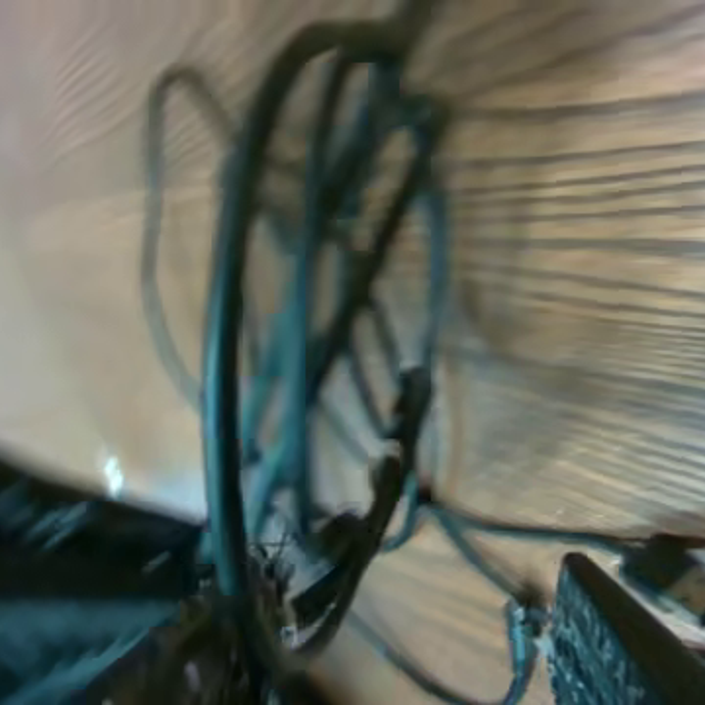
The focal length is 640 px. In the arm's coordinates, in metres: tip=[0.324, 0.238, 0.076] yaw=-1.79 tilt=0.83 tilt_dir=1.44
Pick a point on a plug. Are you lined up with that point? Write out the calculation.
Plug: pixel (678, 574)
Spot straight below the gripper: (696, 385)
Gap right in the image ≈ 0.010 m (measured in the arm's xy plane; from this camera angle, the point appears left of the landing spot)
Gap up in the image ≈ -0.046 m
Image right, in the arm's axes = (cos(yaw), sin(yaw)) = (cos(-1.79), sin(-1.79)) = (-0.217, -0.976)
Image up, in the arm's axes = (-sin(yaw), cos(yaw)) = (0.976, -0.217)
Move = gap right * image right + gap up * image up = 0.010 * (-0.217, -0.976) + (-0.046) * (0.976, -0.217) = (-0.047, 0.000) m
Target = tip + move = (0.324, 0.238) + (-0.047, 0.000) = (0.277, 0.238) m
Length of the move = sqrt((-0.047)^2 + 0.000^2) = 0.047 m
Lined up (within 0.02 m)? 0.047 >= 0.02, so no
